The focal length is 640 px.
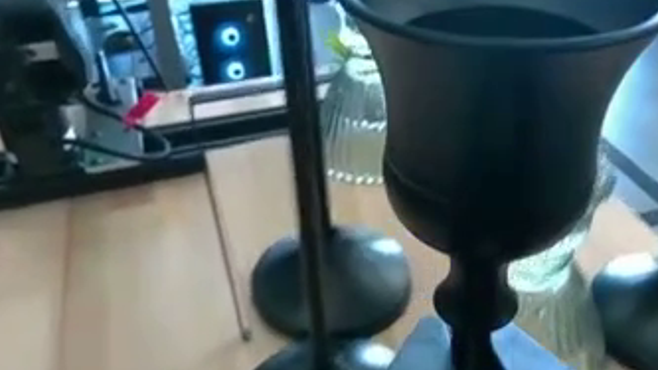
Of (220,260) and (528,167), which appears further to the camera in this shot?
(220,260)

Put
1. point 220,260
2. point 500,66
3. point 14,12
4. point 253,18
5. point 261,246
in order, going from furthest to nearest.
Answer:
1. point 253,18
2. point 220,260
3. point 14,12
4. point 261,246
5. point 500,66

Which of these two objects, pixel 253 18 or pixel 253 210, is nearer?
pixel 253 210

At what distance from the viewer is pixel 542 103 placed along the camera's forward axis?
0.241 feet

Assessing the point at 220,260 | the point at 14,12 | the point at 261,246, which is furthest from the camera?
the point at 220,260

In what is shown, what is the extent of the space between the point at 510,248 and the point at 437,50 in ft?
0.097

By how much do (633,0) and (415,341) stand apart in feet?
0.189

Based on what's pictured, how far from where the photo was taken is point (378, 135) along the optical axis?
1.123 feet

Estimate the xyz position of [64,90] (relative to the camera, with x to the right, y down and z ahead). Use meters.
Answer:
(-0.158, -0.056, 0.421)

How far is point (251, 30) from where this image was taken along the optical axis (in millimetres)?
2143

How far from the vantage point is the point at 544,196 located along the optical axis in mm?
82

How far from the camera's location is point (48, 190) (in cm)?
61.0

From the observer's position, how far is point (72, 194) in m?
0.618

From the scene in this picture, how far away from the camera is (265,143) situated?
383 millimetres

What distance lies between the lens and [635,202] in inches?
75.52

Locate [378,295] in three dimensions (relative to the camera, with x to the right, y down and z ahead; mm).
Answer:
(20, 44, 254)

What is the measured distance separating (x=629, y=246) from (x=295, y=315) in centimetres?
16.1

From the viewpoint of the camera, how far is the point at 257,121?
674 millimetres

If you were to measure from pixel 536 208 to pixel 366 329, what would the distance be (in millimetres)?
173

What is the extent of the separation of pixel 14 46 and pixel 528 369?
1.271ft

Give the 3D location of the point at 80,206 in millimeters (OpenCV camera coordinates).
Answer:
(-217, 21, 604)

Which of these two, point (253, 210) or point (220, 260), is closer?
point (253, 210)

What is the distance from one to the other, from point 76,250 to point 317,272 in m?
0.421
